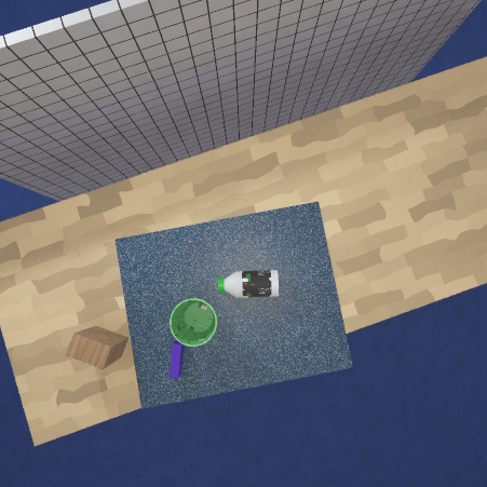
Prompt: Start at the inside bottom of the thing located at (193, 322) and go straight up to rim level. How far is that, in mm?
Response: about 109 mm

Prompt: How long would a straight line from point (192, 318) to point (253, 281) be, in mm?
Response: about 166 mm

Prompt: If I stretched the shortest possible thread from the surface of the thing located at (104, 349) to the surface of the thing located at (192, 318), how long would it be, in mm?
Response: about 115 mm

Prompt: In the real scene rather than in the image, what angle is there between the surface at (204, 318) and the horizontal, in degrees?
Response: about 0 deg

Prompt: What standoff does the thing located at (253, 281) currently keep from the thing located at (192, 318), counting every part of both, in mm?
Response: about 34 mm

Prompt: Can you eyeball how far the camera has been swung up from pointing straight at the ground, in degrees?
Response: about 4 deg

